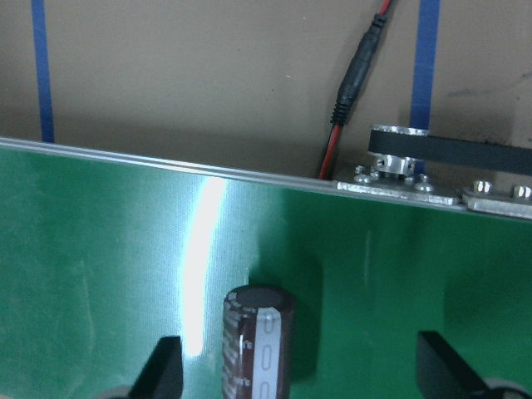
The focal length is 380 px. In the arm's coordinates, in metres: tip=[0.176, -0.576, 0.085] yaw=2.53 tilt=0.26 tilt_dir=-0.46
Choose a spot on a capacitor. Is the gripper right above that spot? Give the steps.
Capacitor: pixel (258, 311)
Where the gripper would land: (297, 341)
Error right in the picture ≈ -0.013 m
Error up in the picture ≈ 0.017 m
Picture right, in the arm's axes = (cos(yaw), sin(yaw)) = (cos(2.53), sin(2.53)) = (-0.819, 0.574)
Picture up, in the arm's axes = (-sin(yaw), cos(yaw)) = (-0.574, -0.819)
Move = error right × picture right + error up × picture up = -0.013 × (-0.819, 0.574) + 0.017 × (-0.574, -0.819) = (0.001, -0.021) m
Goal = tip + move = (0.176, -0.576) + (0.001, -0.021) = (0.177, -0.597) m
Length of the move = √(0.001² + (-0.021)²) = 0.021 m
Lined up (within 0.02 m)? 0.021 ≥ 0.02, so no
